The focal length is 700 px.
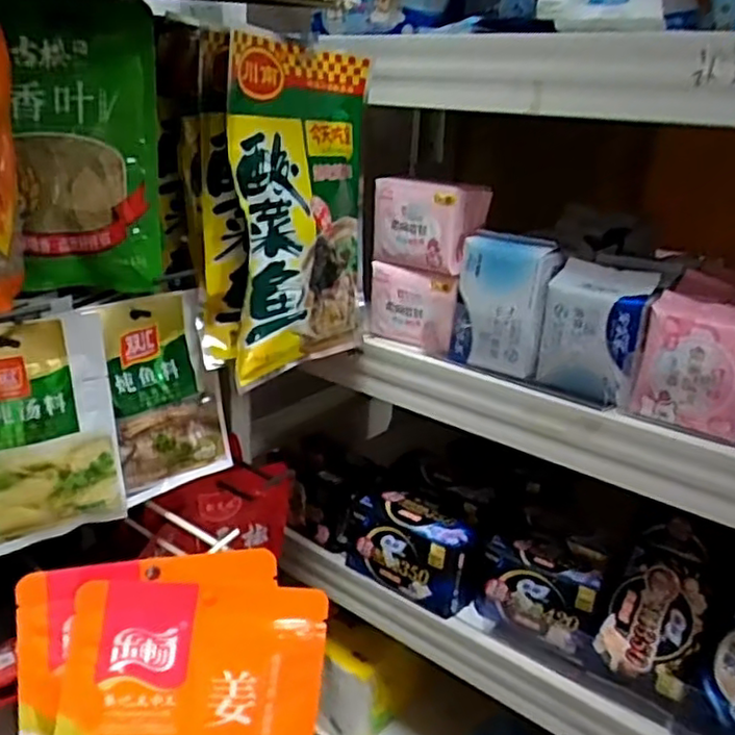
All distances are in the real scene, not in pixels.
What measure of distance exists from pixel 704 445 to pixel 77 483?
49.1 centimetres

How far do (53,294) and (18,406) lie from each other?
0.087 metres

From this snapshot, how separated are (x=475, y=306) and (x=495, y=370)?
64 millimetres

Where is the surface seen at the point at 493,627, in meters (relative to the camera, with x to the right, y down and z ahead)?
(0.139, 0.285, 0.769)

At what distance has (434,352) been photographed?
27.95 inches

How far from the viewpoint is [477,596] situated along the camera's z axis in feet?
2.559

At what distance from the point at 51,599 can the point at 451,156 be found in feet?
3.070

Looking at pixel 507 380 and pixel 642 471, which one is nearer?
pixel 642 471

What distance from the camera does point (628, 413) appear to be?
0.600m

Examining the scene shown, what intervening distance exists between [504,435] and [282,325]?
23.9 centimetres

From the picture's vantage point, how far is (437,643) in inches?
31.65

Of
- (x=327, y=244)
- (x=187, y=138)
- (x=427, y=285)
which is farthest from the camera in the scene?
(x=427, y=285)

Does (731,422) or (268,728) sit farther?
(731,422)

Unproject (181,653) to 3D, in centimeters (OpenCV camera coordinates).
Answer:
(-9.5, 14.6, 35.8)

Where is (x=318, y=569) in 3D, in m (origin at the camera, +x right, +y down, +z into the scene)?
(-0.064, 0.263, 0.910)

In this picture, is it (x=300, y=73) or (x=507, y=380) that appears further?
(x=507, y=380)

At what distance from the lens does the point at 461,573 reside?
0.779 metres

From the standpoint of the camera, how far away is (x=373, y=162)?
3.545 feet

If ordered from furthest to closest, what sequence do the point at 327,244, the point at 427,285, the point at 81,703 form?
the point at 427,285 → the point at 327,244 → the point at 81,703

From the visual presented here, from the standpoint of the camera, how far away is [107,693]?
34.2 centimetres

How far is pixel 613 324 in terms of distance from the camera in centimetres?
59.0

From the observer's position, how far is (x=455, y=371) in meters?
0.699

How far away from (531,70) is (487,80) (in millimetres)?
39
